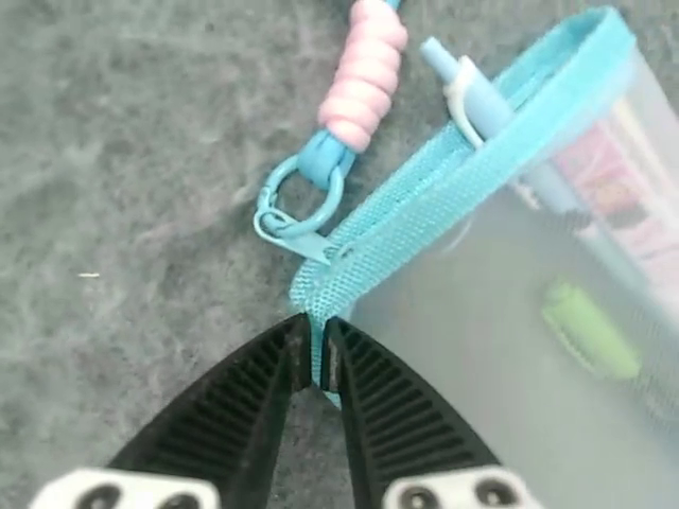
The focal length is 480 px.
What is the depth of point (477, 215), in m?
0.14
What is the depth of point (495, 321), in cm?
14.6
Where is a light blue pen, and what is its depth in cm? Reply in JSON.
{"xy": [477, 95], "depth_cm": 12.2}
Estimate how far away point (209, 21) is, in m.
0.12
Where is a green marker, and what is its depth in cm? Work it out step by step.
Pixel: (589, 330)
Opposite edges: (572, 351), (608, 317)
Apparent size = sqrt((608 - 572)**2 + (351 - 317)**2) = 50 px
Actual size ~ 1.7 cm
Distance from the camera = focal length * actual size / apparent size = 480 * 1.7 / 50 = 16.3 cm
